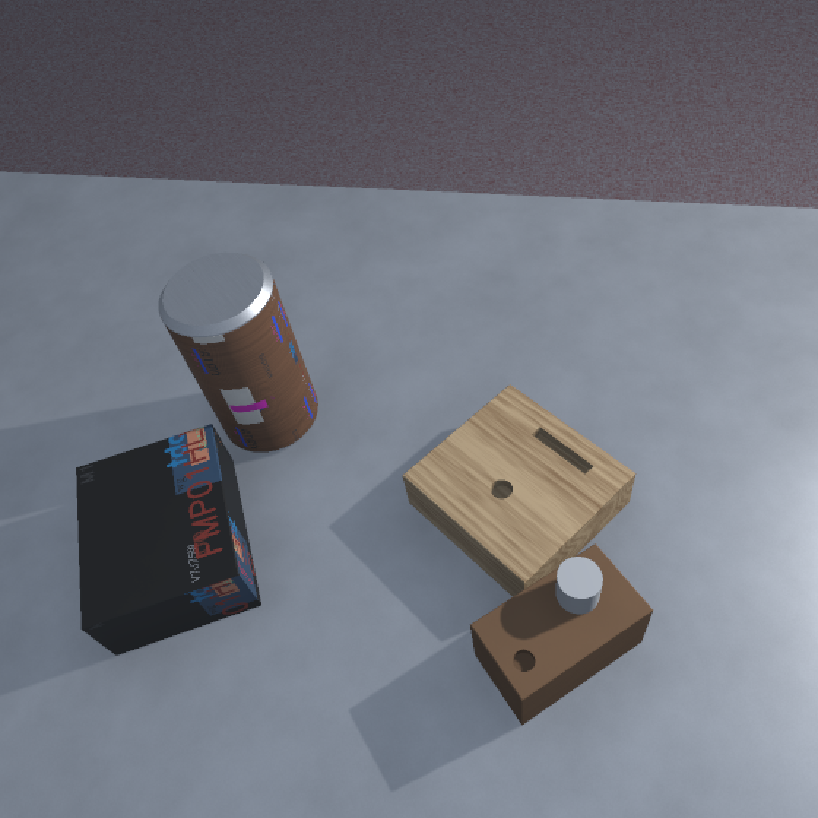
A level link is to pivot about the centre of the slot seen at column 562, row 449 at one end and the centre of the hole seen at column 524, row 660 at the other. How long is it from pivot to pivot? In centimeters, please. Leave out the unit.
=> 13
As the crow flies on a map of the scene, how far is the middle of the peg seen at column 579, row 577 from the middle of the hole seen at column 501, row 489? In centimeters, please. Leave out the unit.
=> 8
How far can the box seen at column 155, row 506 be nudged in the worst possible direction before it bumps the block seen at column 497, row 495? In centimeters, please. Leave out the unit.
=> 10
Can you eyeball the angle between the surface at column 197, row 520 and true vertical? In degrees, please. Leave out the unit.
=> 90
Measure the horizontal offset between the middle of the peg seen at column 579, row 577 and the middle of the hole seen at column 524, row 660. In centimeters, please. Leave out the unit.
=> 4
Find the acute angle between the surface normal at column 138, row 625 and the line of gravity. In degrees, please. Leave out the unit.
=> 90
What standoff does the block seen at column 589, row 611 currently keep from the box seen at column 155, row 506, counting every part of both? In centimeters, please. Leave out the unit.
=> 13
